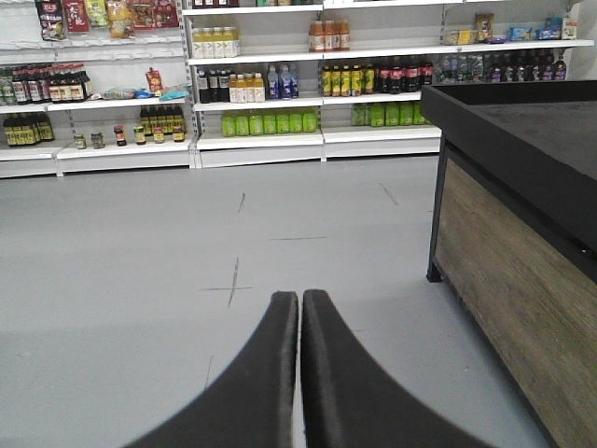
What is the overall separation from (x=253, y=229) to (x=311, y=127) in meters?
1.31

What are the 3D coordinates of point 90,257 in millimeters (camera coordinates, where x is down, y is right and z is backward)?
(215, -927, -2110)

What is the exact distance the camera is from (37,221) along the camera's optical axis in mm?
2510

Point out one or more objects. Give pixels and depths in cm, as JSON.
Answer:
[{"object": "wooden-sided stand", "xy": [508, 279], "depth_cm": 118.8}]

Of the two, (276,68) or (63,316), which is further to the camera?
(276,68)

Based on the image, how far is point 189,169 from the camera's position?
10.563ft

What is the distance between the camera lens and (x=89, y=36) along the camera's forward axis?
3218mm

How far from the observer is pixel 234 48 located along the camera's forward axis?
3.08 m

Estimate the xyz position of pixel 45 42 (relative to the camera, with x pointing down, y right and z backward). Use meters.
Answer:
(-1.154, -1.719, -3.203)

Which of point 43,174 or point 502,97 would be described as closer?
point 502,97

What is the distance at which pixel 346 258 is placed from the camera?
6.596 ft

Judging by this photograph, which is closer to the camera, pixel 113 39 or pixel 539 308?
pixel 539 308

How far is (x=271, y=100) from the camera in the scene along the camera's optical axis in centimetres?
320.0

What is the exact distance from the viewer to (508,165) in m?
1.03

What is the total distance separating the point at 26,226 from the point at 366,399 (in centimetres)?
277.4

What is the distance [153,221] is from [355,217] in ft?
3.48

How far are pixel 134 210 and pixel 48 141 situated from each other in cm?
137.3

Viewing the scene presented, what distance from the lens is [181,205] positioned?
8.595 feet
